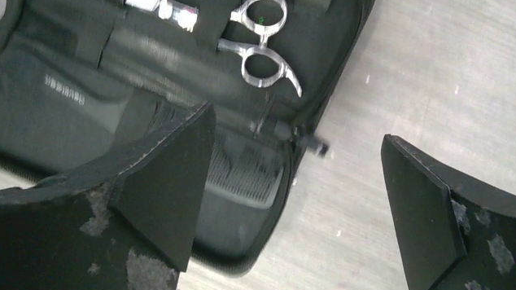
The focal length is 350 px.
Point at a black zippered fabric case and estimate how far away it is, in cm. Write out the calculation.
Location: (86, 71)
Opposite edges: (7, 0), (314, 128)
Size in pixels = √((314 - 7)² + (128 - 0)²) = 333 px
Physical size ≈ 22.2 cm
Distance = focal length · physical size / size in pixels = 350 · 22.2 / 333 = 23.3 cm
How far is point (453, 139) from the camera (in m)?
0.230
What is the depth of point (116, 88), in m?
0.233
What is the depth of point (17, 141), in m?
0.237
